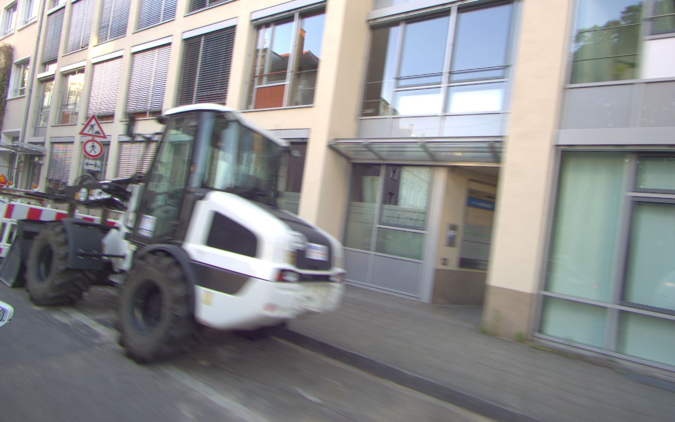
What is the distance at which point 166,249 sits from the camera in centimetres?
326

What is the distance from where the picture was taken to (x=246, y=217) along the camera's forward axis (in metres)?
3.18

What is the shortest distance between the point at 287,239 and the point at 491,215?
254 inches

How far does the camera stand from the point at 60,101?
53.2 ft

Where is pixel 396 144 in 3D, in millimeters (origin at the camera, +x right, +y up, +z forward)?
(1218, 1548, 7378)

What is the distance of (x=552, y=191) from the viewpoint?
5588 millimetres

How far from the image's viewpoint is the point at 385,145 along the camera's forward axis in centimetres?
806

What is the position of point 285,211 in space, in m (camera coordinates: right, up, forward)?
(-0.67, 0.10, 4.31)

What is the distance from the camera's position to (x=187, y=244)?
3329 mm

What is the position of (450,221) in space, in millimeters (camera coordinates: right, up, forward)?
(2457, -25, 7624)

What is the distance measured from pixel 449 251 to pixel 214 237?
5695mm

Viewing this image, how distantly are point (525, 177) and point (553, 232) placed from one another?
42.7 inches

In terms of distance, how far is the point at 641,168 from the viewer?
5165 millimetres

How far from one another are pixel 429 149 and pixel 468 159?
38.1 inches

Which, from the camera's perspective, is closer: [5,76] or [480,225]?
[480,225]

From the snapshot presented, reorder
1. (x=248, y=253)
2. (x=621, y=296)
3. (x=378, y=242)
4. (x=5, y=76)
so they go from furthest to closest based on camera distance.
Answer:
(x=5, y=76) > (x=378, y=242) > (x=621, y=296) > (x=248, y=253)

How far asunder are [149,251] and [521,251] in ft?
17.4

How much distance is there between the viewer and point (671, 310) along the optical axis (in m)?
4.89

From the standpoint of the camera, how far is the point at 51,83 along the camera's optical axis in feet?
59.6

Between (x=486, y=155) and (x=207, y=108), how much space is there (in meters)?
6.43

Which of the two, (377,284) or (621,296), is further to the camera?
(377,284)

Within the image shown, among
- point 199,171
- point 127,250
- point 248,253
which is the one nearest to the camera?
point 248,253

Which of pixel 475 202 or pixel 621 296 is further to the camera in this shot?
pixel 475 202
